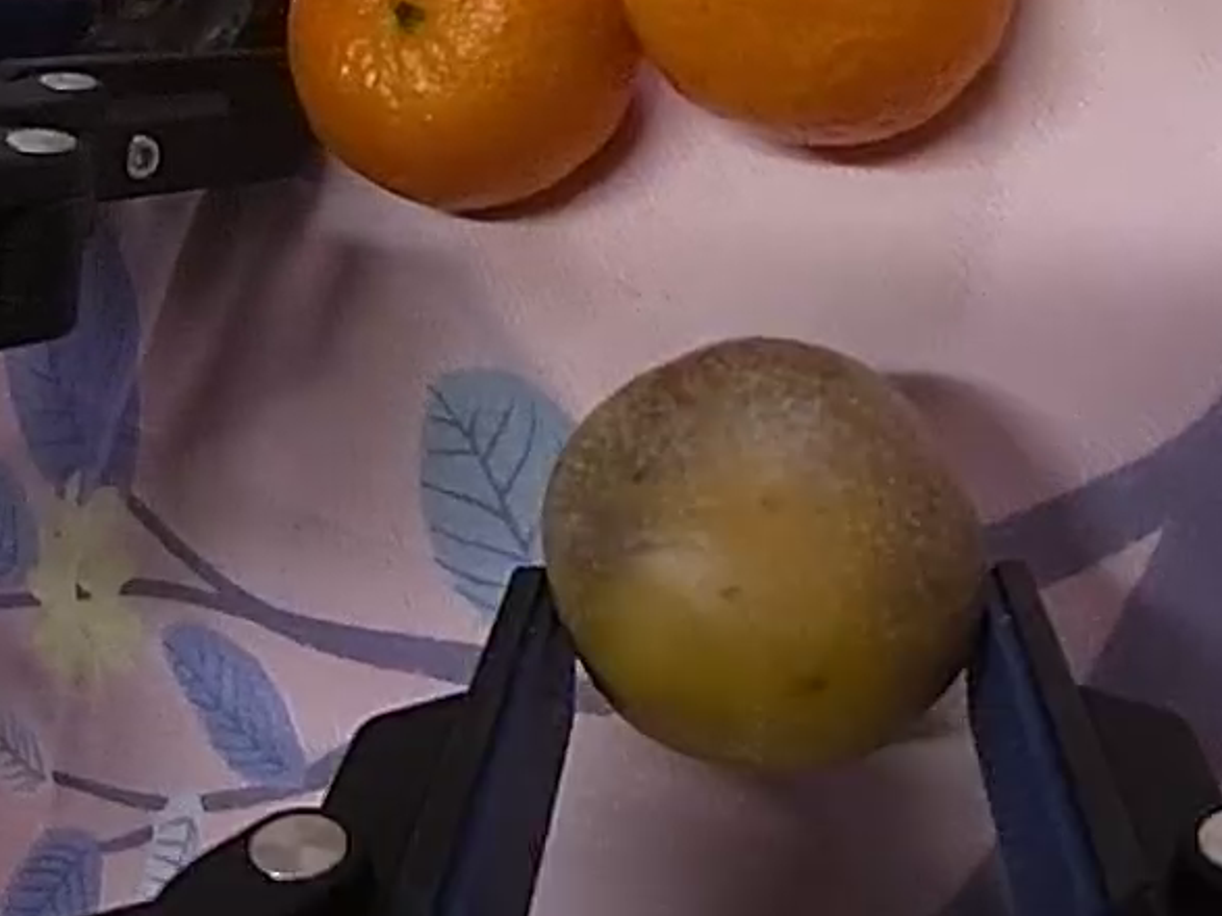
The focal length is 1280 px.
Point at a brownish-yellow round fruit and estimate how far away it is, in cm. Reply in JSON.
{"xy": [767, 546], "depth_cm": 10.2}
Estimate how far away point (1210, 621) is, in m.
0.129
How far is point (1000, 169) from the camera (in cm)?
15.1
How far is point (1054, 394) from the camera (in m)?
0.141
